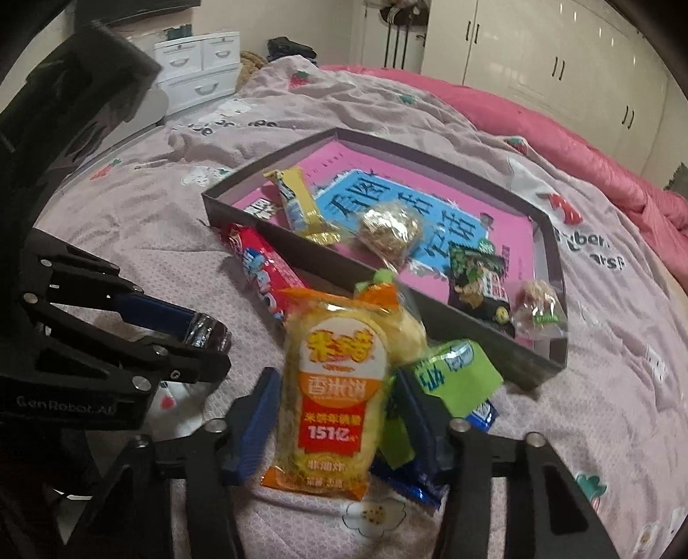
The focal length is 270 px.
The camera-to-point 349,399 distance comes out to 98 millimetres.
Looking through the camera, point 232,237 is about 174 millimetres away.
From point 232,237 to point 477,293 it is 170 millimetres.
